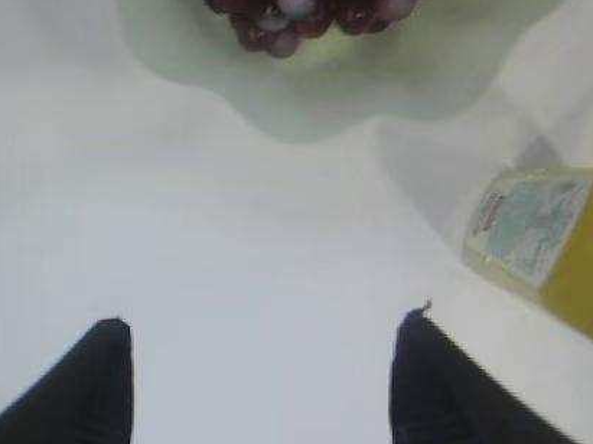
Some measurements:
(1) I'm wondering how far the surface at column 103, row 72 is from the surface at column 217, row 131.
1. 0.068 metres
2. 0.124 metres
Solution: 1. 0.068 metres
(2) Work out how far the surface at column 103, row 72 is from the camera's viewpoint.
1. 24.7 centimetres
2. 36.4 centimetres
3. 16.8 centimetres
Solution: 2. 36.4 centimetres
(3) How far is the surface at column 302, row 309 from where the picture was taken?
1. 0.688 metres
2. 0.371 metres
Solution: 2. 0.371 metres
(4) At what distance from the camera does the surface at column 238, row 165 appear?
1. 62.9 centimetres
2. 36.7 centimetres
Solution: 2. 36.7 centimetres
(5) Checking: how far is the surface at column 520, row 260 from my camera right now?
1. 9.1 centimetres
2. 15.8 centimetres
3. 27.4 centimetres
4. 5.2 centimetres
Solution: 3. 27.4 centimetres
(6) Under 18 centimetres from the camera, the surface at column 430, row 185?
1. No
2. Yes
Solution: 1. No
